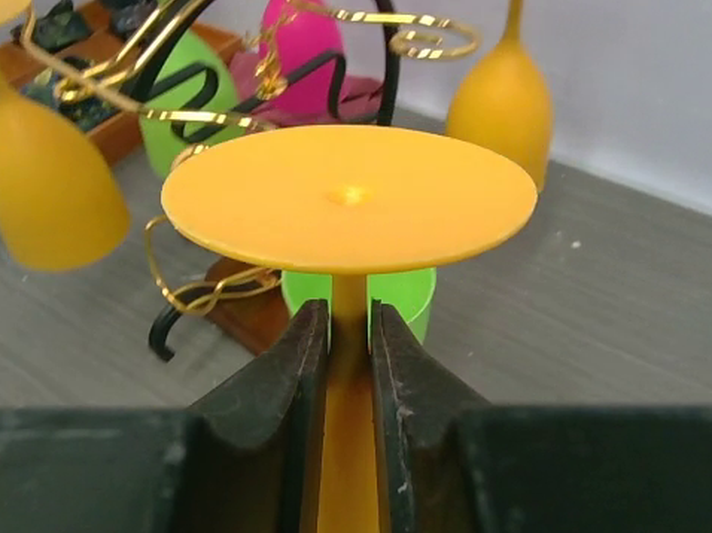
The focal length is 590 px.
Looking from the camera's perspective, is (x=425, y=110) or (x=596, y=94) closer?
(x=596, y=94)

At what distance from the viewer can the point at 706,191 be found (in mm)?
578

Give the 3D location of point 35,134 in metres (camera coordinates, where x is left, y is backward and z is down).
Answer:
(0.197, -0.354, -0.081)

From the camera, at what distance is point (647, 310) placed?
495 millimetres

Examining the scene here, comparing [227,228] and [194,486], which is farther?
[227,228]

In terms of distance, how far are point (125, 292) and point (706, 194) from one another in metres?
0.57

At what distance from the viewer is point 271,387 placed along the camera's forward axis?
0.09 meters

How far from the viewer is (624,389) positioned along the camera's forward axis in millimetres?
449

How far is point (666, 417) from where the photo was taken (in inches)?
1.36

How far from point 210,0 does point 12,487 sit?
0.30 m

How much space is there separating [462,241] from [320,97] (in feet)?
1.51

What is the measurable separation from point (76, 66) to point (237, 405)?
0.65 m

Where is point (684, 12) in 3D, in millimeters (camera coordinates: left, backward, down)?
(-280, -485, -216)

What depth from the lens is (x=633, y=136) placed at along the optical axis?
585 millimetres

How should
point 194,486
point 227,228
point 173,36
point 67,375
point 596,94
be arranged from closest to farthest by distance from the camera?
point 194,486 < point 227,228 < point 173,36 < point 67,375 < point 596,94

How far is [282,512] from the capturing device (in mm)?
66

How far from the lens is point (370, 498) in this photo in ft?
0.41

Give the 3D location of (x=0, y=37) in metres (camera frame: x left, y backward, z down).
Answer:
(0.473, -0.761, -0.304)

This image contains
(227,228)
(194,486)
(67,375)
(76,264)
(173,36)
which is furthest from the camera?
(67,375)

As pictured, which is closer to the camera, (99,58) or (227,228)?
(227,228)

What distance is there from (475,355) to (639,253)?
0.19 metres

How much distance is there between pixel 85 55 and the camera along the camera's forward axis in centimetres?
72.8
